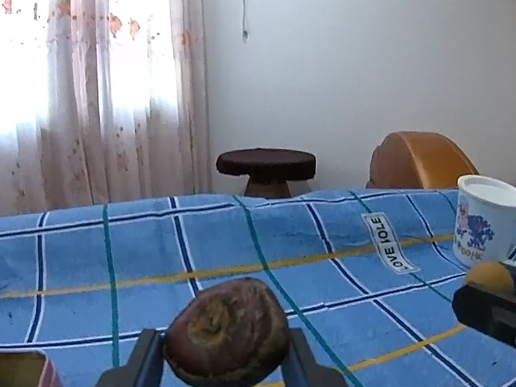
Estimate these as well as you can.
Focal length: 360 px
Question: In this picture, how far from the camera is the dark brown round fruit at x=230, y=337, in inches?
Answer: 4.1 in

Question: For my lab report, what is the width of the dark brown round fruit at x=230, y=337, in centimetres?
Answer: 3.9 cm

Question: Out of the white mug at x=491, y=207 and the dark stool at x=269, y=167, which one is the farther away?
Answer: the dark stool

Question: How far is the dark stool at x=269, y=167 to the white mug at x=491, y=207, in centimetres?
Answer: 172.9 cm

